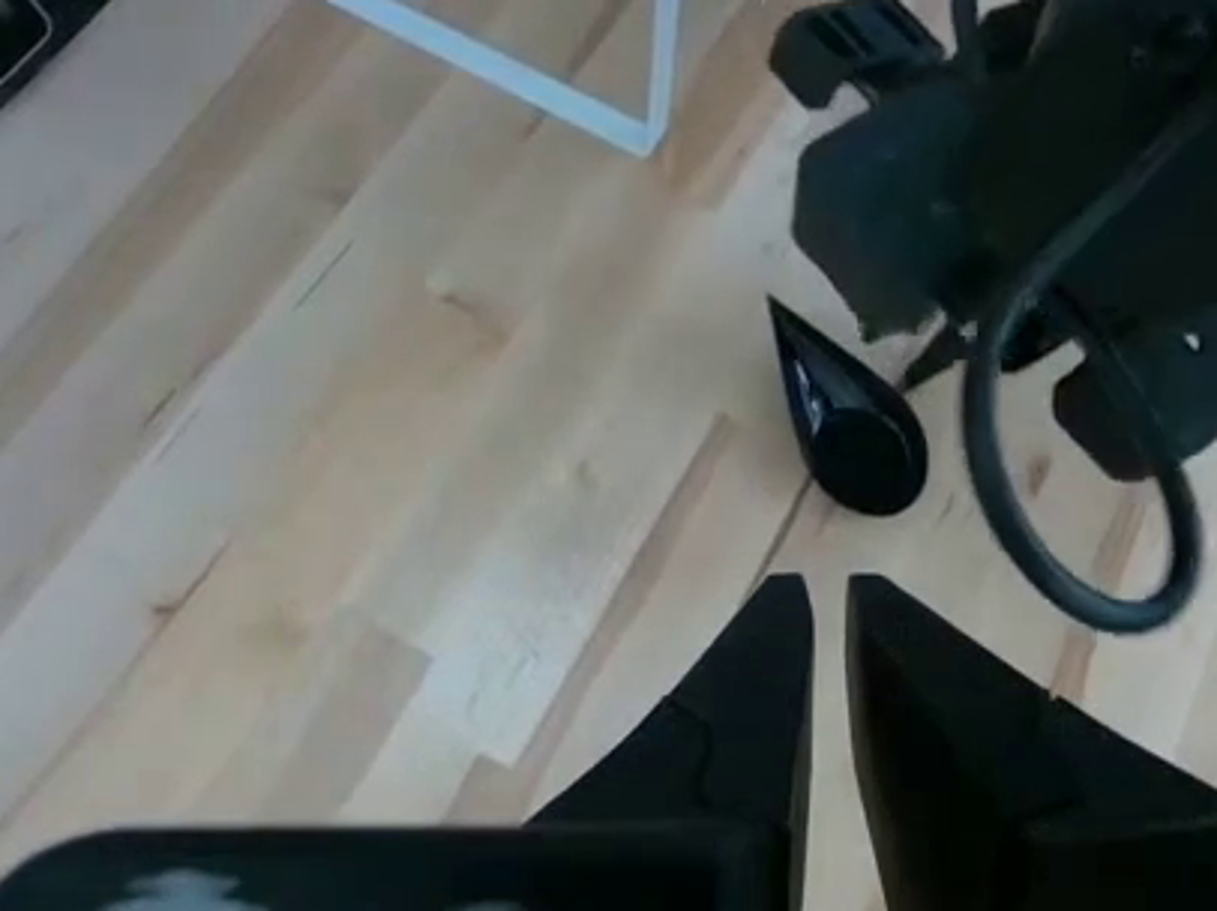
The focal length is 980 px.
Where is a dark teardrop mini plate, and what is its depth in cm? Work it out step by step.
Pixel: (858, 427)
Endpoints: (801, 440), (871, 370)
Size in pixels = √((871 - 801)² + (440 - 370)²) = 99 px
Actual size ≈ 4.0 cm
Distance = focal length × actual size / size in pixels = 980 × 4.0 / 99 = 39.6 cm
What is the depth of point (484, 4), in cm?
43.9
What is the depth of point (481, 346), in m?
0.389
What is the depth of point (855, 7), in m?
0.309
